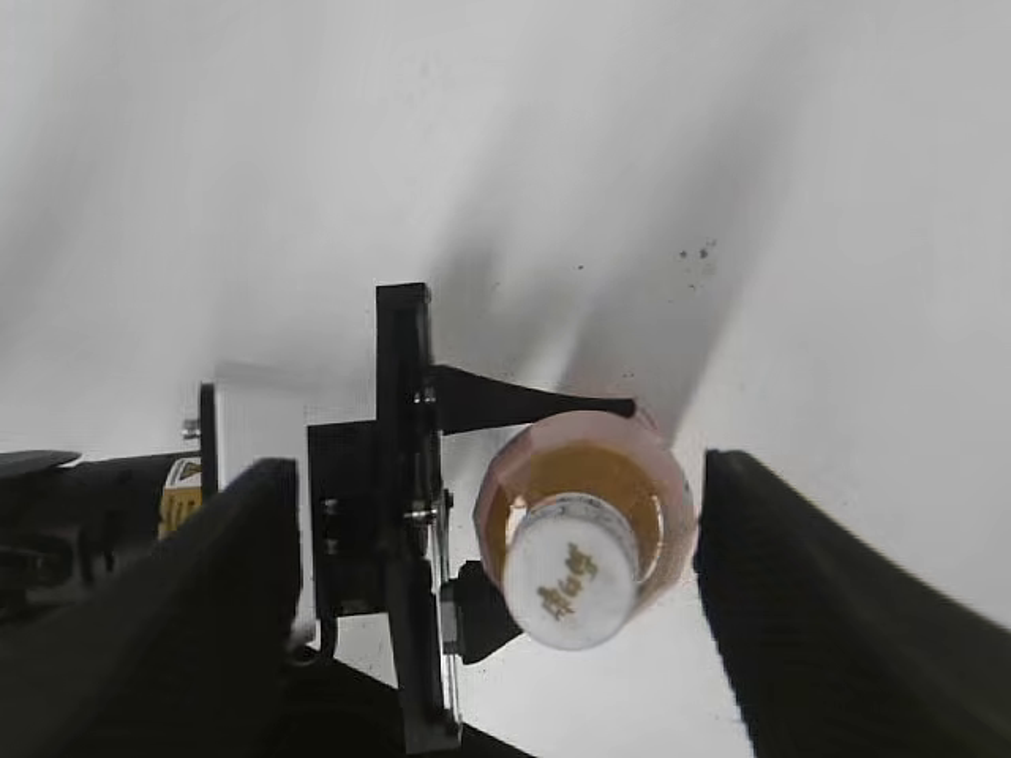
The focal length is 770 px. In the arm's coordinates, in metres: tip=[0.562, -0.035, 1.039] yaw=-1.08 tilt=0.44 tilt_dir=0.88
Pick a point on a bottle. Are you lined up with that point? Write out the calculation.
Bottle: pixel (585, 514)
Where the gripper would land: (558, 428)
Offset right in the picture: about 0.010 m
Offset up in the picture: about -0.012 m
Picture right, in the arm's axes = (cos(yaw), sin(yaw)) = (cos(-1.08), sin(-1.08)) = (0.471, -0.882)
Picture up, in the arm's axes = (-sin(yaw), cos(yaw)) = (0.882, 0.471)
Move = offset right * picture right + offset up * picture up = 0.010 * (0.471, -0.882) + (-0.012) * (0.882, 0.471) = (-0.006, -0.014) m
Goal = tip + move = (0.562, -0.035) + (-0.006, -0.014) = (0.556, -0.049) m
Distance to move = sqrt((-0.006)^2 + (-0.014)^2) = 0.015 m
Lined up (within 0.02 m)? 0.015 < 0.02, so yes
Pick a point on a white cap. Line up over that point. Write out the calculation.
White cap: pixel (571, 572)
Where the gripper would land: (558, 428)
Offset right in the picture: about 0.007 m
Offset up in the picture: about -0.024 m
Picture right, in the arm's axes = (cos(yaw), sin(yaw)) = (cos(-1.08), sin(-1.08)) = (0.471, -0.882)
Picture up, in the arm's axes = (-sin(yaw), cos(yaw)) = (0.882, 0.471)
Move = offset right * picture right + offset up * picture up = 0.007 * (0.471, -0.882) + (-0.024) * (0.882, 0.471) = (-0.018, -0.017) m
Goal = tip + move = (0.562, -0.035) + (-0.018, -0.017) = (0.544, -0.052) m
Distance to move = sqrt((-0.018)^2 + (-0.017)^2) = 0.025 m
Lined up before the move (within 0.02 m)? 0.025 >= 0.02, so no
